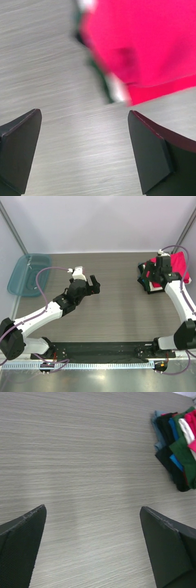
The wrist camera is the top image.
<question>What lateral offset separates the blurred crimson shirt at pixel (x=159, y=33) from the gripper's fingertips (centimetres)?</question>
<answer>Something like 8.3 centimetres right.</answer>
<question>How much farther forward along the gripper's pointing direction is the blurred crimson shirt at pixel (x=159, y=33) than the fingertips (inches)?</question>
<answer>That'd be 3.7 inches.</answer>
